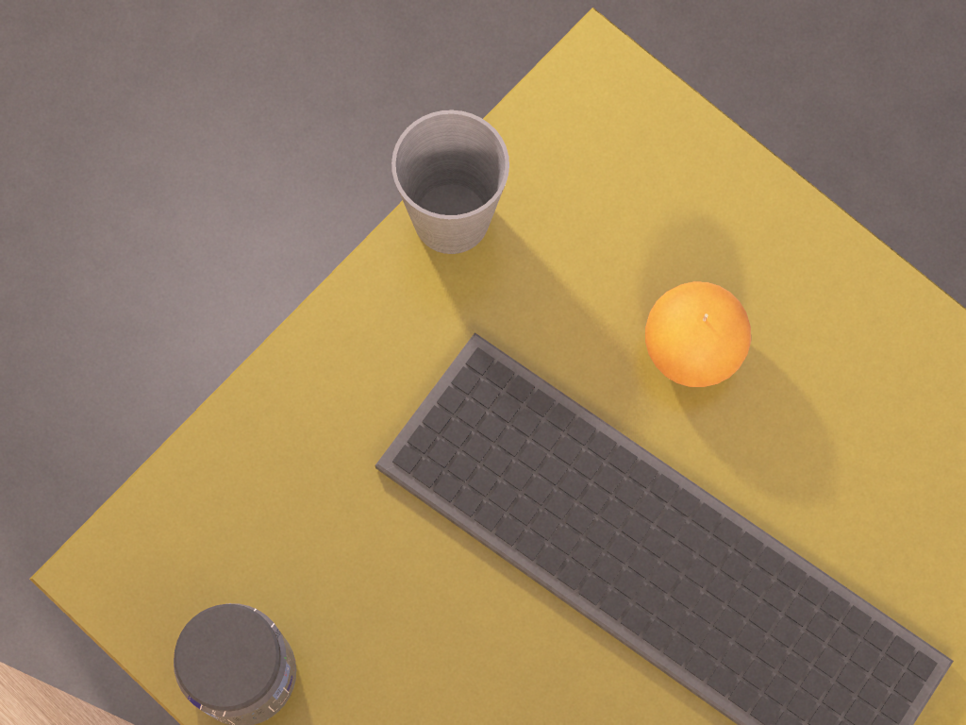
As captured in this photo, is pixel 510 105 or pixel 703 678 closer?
pixel 703 678

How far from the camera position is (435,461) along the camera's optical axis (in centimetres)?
131.9

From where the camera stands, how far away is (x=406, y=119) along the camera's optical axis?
2.269 metres

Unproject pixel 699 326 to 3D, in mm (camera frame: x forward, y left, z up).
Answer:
(1292, -160, 27)

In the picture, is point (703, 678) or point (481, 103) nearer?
point (703, 678)

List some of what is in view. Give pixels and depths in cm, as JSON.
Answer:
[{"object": "cup", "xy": [450, 177], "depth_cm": 138.7}]

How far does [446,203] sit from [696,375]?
249mm

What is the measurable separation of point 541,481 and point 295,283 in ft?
3.119

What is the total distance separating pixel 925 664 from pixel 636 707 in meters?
0.215

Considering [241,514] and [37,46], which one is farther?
[37,46]

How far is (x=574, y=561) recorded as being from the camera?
51.24 inches

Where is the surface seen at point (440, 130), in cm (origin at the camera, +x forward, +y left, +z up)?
(131.9, 3.2, 17.5)

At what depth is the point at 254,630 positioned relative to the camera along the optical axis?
119.5cm

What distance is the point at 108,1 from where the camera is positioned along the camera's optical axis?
91.02 inches

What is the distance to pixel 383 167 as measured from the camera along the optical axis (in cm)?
225.0

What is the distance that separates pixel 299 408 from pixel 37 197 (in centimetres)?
101.4

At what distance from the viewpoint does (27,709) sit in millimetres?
1304

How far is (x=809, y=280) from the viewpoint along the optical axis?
4.531 ft
